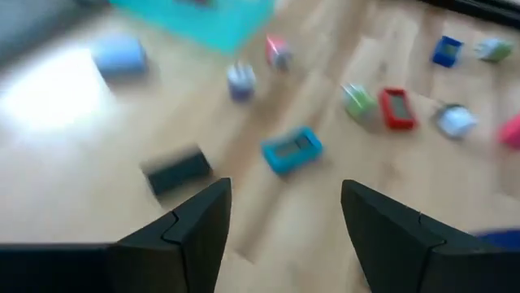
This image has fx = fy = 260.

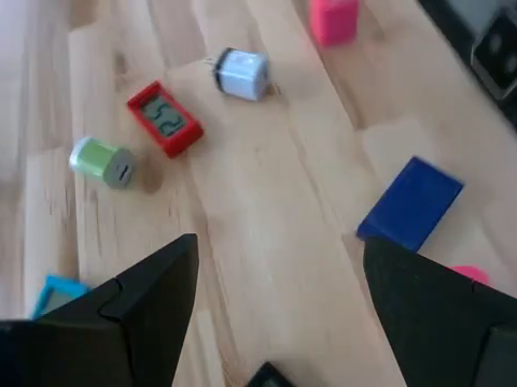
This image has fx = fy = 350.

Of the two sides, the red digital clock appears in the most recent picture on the left.
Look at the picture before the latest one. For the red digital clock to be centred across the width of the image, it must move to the left.
